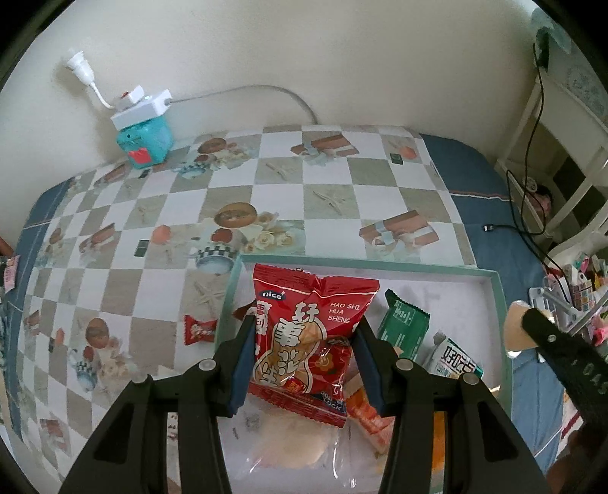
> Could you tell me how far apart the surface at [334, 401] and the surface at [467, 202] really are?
About 34.5 cm.
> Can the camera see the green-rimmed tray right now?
Yes
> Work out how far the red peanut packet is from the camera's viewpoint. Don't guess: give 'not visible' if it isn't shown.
I'd estimate 10.6 cm.
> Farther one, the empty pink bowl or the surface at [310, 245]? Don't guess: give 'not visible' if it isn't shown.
not visible
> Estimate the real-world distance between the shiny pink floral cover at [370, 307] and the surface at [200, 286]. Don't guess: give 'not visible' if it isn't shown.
not visible
